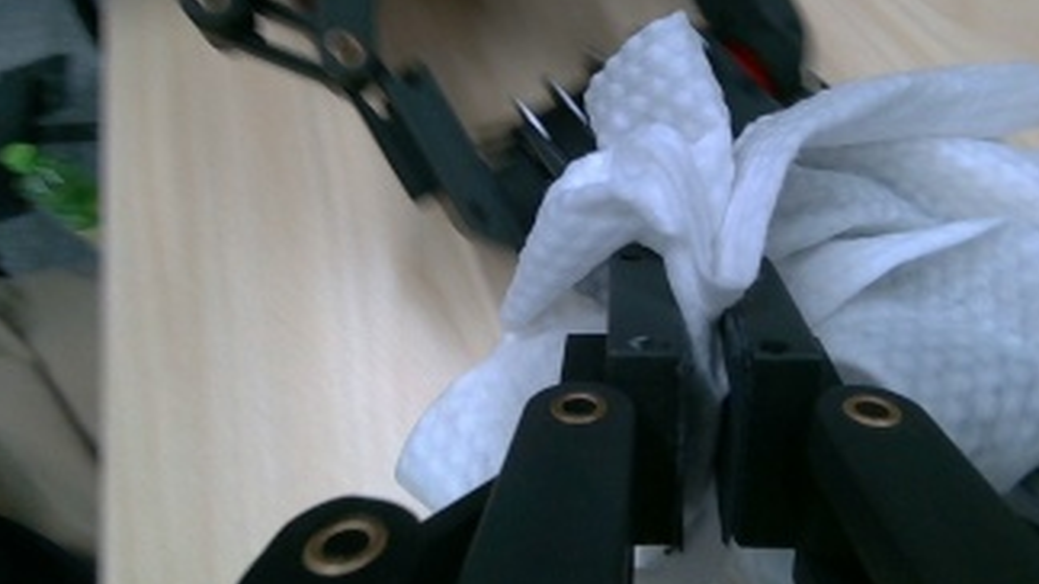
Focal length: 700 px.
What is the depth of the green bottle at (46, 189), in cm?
82.7
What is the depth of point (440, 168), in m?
0.126
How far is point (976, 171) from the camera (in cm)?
11.2
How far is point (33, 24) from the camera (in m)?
1.272
